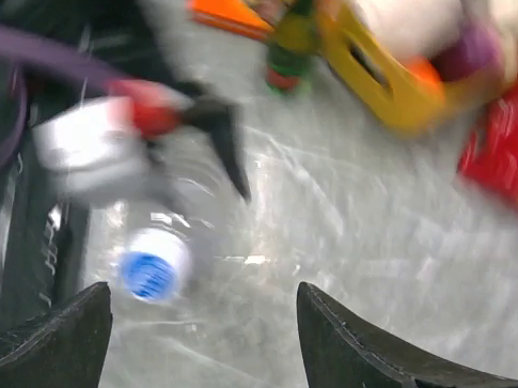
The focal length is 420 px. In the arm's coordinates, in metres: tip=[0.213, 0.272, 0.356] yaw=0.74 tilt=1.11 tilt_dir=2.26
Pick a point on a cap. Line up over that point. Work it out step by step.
Cap: pixel (156, 264)
Where the gripper would land: (187, 327)
Error right in the image ≈ -0.020 m
Error up in the image ≈ 0.021 m
Image right, in the arm's axes = (cos(yaw), sin(yaw)) = (cos(0.74), sin(0.74)) = (0.738, 0.674)
Image up, in the arm's axes = (-sin(yaw), cos(yaw)) = (-0.674, 0.738)
Move = error right × image right + error up × image up = -0.020 × (0.738, 0.674) + 0.021 × (-0.674, 0.738) = (-0.029, 0.002) m
Goal = tip + move = (0.213, 0.272) + (-0.029, 0.002) = (0.184, 0.274) m
Length of the move = √((-0.029)² + 0.002²) = 0.029 m
Lined up already (within 0.02 m)? 0.029 ≥ 0.02, so no
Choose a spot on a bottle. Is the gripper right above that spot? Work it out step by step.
Bottle: pixel (293, 43)
Where the gripper would land: (187, 327)
Error right in the image ≈ 0.112 m
Error up in the image ≈ 0.308 m
Image right, in the arm's axes = (cos(yaw), sin(yaw)) = (cos(0.74), sin(0.74)) = (0.738, 0.674)
Image up, in the arm's axes = (-sin(yaw), cos(yaw)) = (-0.674, 0.738)
Move = error right × image right + error up × image up = 0.112 × (0.738, 0.674) + 0.308 × (-0.674, 0.738) = (-0.125, 0.303) m
Goal = tip + move = (0.213, 0.272) + (-0.125, 0.303) = (0.088, 0.575) m
Length of the move = √((-0.125)² + 0.303²) = 0.328 m
Lined up (within 0.02 m)? 0.328 ≥ 0.02, so no
